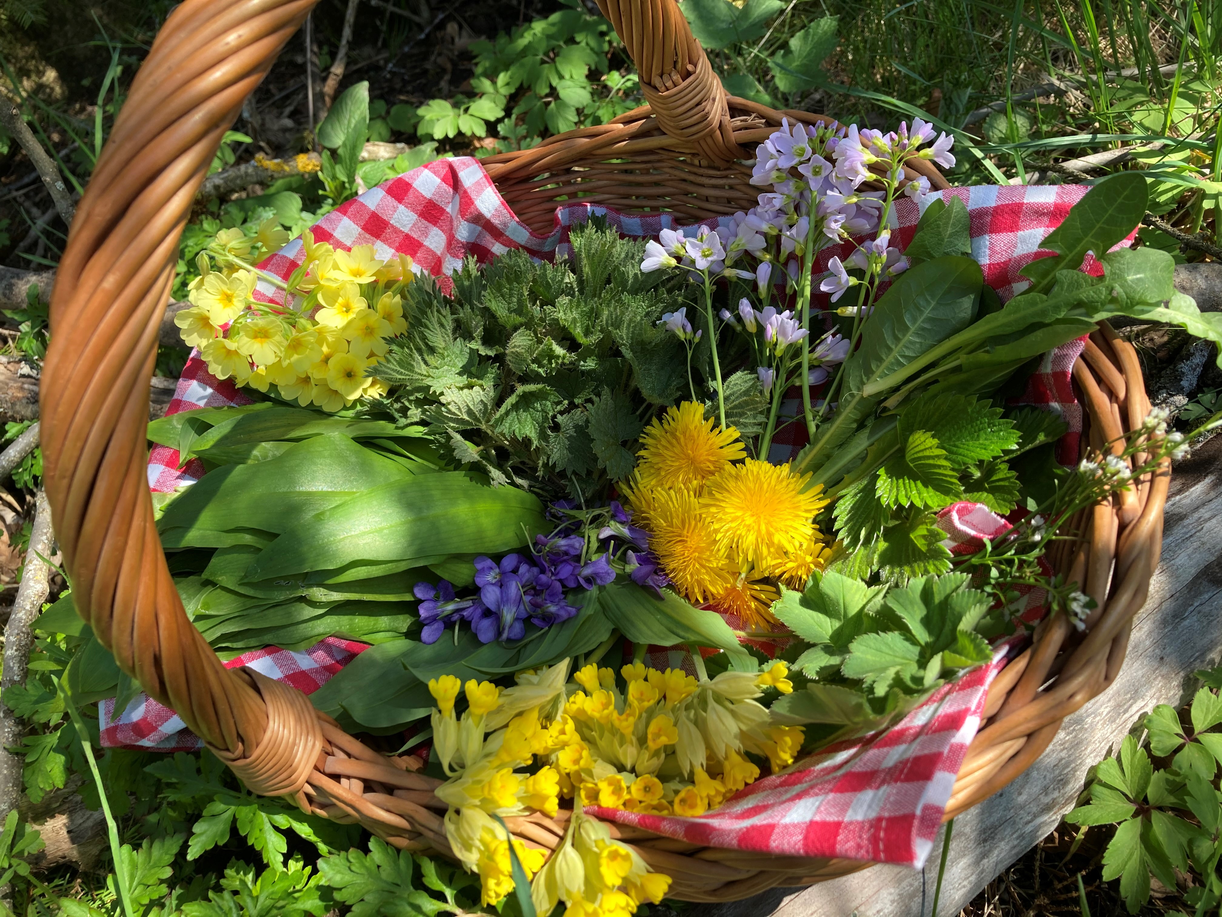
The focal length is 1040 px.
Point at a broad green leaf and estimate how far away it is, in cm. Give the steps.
Position in the image: (407, 526)
Opposite edges: (251, 565), (542, 506)
Size in the image = √((542 - 251)² + (565 - 506)²) = 297 px
True size ≈ 9.9 cm
Distance = focal length · true size / size in the image = 1040 · 9.9 / 297 = 34.7 cm
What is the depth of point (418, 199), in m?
0.436
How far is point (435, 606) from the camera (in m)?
0.350
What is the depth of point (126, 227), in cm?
22.6
